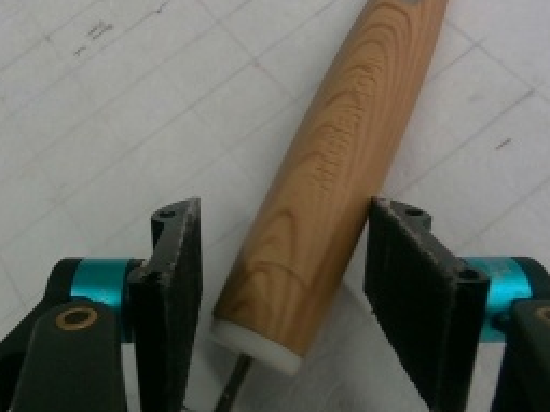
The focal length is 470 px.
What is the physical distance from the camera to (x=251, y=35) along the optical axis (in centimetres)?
14.5

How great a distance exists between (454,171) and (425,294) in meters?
0.06

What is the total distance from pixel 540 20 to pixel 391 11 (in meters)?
0.04

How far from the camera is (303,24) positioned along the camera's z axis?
0.472 feet

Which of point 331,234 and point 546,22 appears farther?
point 546,22

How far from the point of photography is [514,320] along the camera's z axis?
0.07 metres

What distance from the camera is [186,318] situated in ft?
0.26

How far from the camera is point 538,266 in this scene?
0.245 feet

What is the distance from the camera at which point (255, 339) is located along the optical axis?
3.49 inches

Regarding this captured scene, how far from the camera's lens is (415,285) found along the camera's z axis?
75 mm

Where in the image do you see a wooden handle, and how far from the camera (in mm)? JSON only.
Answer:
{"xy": [341, 165], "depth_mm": 102}

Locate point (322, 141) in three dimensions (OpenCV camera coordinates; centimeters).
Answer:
(1.0, -1.4, 10.5)

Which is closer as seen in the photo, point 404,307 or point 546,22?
point 404,307

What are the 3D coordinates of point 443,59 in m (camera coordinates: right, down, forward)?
(0.046, -0.040, 0.134)

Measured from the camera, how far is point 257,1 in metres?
0.15

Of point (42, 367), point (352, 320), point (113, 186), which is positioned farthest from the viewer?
point (113, 186)

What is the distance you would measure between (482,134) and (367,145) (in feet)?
0.13
